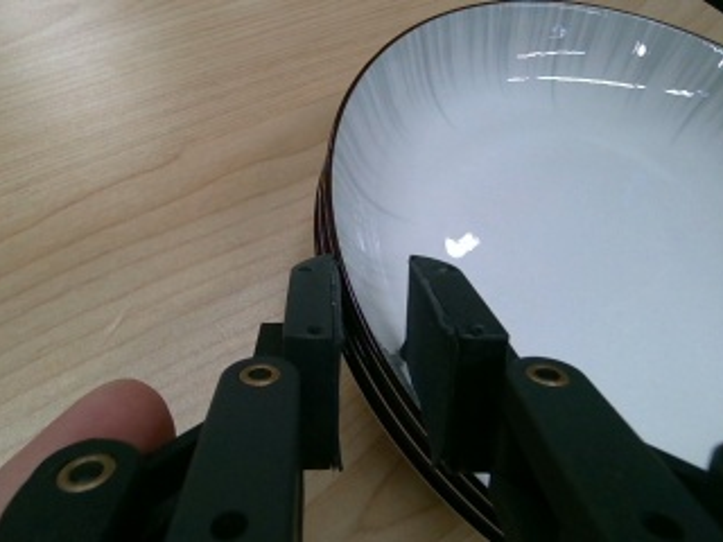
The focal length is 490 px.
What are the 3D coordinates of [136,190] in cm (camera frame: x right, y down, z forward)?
(-7.3, -2.6, 15.4)

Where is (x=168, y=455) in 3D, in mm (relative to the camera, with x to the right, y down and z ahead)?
(-25, 24, 62)

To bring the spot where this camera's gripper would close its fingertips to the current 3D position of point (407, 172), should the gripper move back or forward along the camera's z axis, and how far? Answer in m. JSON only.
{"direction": "forward", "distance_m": 0.047}

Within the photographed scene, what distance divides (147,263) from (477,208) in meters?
0.108

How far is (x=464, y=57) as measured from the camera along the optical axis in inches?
6.59

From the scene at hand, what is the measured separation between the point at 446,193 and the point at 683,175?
0.097m

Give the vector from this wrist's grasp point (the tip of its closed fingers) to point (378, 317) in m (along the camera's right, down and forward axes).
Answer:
(0.001, 0.005, 0.008)

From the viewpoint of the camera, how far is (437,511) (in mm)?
124

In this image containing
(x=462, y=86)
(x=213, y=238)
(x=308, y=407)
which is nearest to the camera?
(x=308, y=407)

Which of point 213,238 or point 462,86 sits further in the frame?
point 462,86

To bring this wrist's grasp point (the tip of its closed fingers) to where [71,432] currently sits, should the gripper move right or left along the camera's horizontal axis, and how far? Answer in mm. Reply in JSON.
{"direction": "left", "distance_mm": 46}

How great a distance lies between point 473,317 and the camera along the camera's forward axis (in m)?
0.078

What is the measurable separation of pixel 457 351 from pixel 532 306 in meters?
0.089

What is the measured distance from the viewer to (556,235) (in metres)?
0.171

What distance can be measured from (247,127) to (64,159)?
6.3 cm

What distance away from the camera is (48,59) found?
175 mm

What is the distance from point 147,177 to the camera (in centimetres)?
15.7

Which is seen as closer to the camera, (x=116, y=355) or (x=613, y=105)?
(x=116, y=355)

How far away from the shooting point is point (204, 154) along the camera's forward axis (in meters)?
0.167

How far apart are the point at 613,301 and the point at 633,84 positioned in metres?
0.083

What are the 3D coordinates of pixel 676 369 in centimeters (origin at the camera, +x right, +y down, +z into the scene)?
(9.6, 3.0, 15.5)

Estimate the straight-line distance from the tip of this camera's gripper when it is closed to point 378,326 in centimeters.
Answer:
0.8

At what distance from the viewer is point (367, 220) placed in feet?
0.456

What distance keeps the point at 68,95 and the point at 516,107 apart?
162mm

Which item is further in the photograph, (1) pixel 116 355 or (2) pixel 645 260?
(2) pixel 645 260

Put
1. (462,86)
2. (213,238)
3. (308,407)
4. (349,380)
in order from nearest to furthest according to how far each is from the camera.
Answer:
(308,407) < (349,380) < (213,238) < (462,86)

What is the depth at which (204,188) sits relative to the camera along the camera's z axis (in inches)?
6.30
